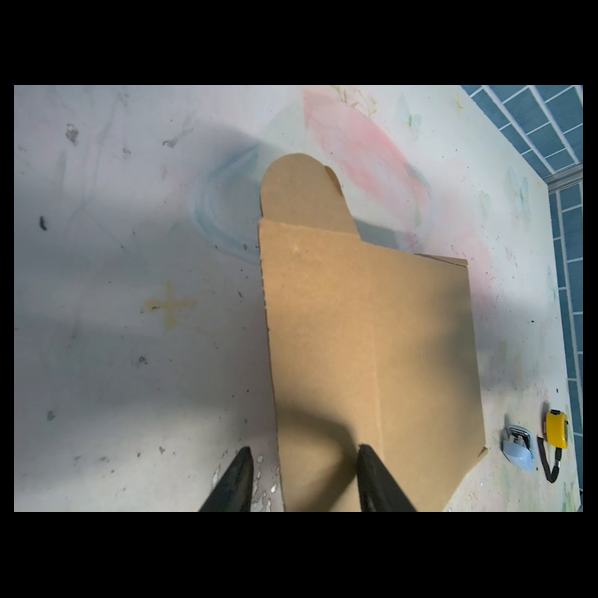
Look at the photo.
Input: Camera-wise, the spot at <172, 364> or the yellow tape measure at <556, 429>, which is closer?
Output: The spot at <172, 364>.
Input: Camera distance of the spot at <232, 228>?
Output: About 15.6 cm.
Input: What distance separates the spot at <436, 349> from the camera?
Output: About 17.4 cm.
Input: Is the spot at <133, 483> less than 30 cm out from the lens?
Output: Yes.
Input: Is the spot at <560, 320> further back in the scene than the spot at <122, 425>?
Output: Yes.
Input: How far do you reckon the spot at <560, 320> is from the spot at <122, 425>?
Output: About 83.0 cm.
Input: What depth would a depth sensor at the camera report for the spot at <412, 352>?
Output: About 15.3 cm.
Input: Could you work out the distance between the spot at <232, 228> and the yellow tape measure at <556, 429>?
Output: About 60.4 cm.
